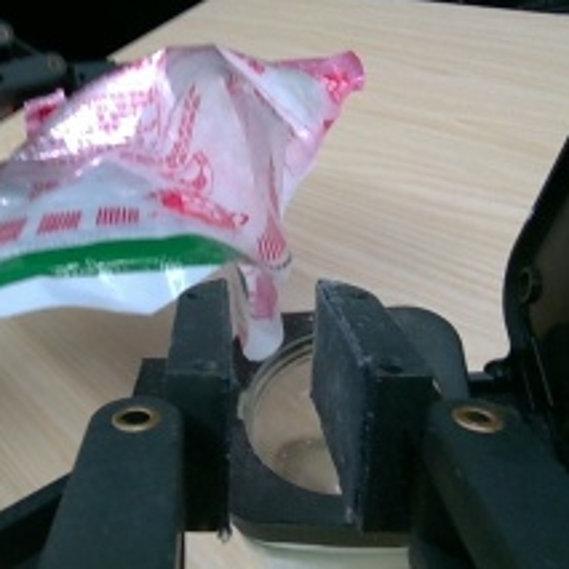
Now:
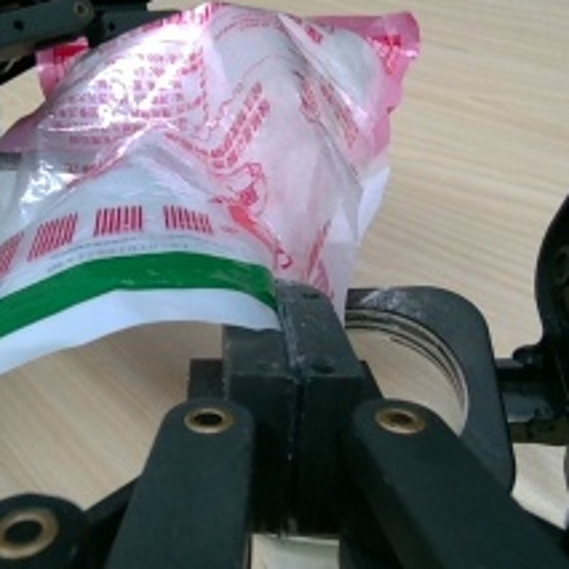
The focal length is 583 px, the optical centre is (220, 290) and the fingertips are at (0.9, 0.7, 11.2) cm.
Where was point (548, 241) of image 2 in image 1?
[512, 262]
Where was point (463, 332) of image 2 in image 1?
[439, 348]
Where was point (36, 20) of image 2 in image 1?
[14, 73]
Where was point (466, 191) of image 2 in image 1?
[452, 210]
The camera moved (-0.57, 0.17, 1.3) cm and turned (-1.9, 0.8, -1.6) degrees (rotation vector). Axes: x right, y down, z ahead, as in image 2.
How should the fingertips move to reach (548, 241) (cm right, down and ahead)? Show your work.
Match in image 1: (512, 262)
Lens distortion: small
With the camera's turn undone = (512, 262) rotated by (1.9, -0.8, 1.6) degrees = (503, 251)
Disparity in x = 503 - 548 = -45 px
Pixels from centre = 503 - 220 = 283 px
Depth = (focal length * move right - pixels from centre * move ahead) / disparity = (583 * (-0.57) - 283 * 1.3) / (-45) = (-332.31 - 367.9) / (-45) = -700.21 / (-45) = 15.6 cm
Right of the camera = (x - centre x) * depth / focal length = (548 - 220) * 15.6 / 583 = 8.8 cm
Down from the camera = (y - centre y) * depth / focal length = (241 - 290) * 15.6 / 583 = -1.3 cm
Offset = (right, down, depth) - fingertips = (8.8, -1.3, 15.6) - (0.9, 0.7, 11.2) = (7.9, -2.0, 4.4) cm
Would the fingertips close on that exact spot? no
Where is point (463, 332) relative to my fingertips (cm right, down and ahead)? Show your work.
Match in image 1: (439, 348)
Lens distortion: small
With the camera's turn undone = (439, 348) rotated by (1.9, -0.8, 1.6) degrees = (428, 334)
Disparity in x = 428 - 463 = -35 px
Pixels from centre = 428 - 220 = 208 px
Depth = (focal length * move right - pixels from centre * move ahead) / disparity = (583 * (-0.57) - 208 * 1.3) / (-35) = (-332.31 - 270.4) / (-35) = -602.71 / (-35) = 17.2 cm
Right of the camera = (x - centre x) * depth / focal length = (463 - 220) * 17.2 / 583 = 7.2 cm
Down from the camera = (y - centre y) * depth / focal length = (332 - 290) * 17.2 / 583 = 1.2 cm
Offset = (right, down, depth) - fingertips = (7.2, 1.2, 17.2) - (0.9, 0.7, 11.2) = (6.3, 0.5, 6.0) cm
Would the fingertips close on that exact spot? no
